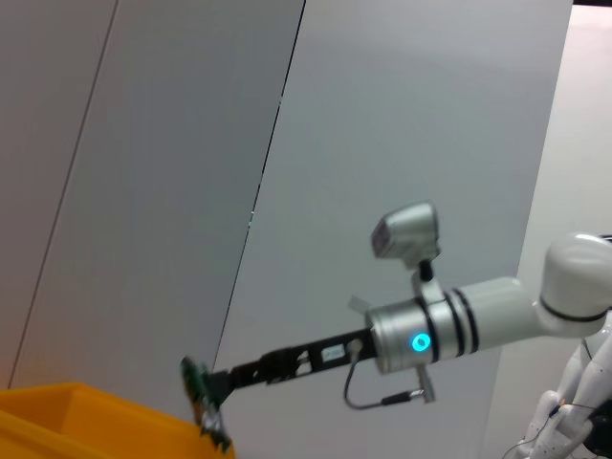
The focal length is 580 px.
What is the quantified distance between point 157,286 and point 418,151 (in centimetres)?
42.8

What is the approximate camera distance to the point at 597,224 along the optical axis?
2714 millimetres

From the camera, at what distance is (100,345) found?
2.077ft

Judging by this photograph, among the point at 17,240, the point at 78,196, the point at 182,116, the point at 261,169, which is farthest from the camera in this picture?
the point at 261,169

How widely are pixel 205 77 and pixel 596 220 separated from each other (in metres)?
2.50

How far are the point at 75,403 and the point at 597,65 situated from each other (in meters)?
2.95

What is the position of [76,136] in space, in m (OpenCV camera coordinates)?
(-0.203, -0.088, 0.534)

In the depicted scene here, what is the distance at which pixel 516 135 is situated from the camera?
0.84 metres

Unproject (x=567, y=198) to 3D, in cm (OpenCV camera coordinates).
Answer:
(125.5, -16.0, 275.7)

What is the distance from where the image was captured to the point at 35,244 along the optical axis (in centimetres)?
51.5

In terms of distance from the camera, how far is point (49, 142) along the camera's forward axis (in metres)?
0.51

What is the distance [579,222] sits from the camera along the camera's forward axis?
273.2 cm

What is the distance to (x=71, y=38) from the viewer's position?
50.6 cm

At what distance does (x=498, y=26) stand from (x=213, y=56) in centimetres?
43.2

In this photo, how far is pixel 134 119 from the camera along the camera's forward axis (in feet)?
1.98

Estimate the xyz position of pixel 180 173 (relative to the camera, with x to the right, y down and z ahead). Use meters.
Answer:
(-0.144, -0.071, 0.705)

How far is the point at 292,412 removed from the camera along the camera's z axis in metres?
0.87

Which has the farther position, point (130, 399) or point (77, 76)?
point (130, 399)

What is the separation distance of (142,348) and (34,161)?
296mm

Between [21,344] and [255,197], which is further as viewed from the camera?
[255,197]

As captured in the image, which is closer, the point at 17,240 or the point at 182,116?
the point at 17,240

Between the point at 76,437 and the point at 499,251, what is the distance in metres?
0.58

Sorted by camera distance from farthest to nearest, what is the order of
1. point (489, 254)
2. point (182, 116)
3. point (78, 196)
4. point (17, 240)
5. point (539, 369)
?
1. point (539, 369)
2. point (489, 254)
3. point (182, 116)
4. point (78, 196)
5. point (17, 240)
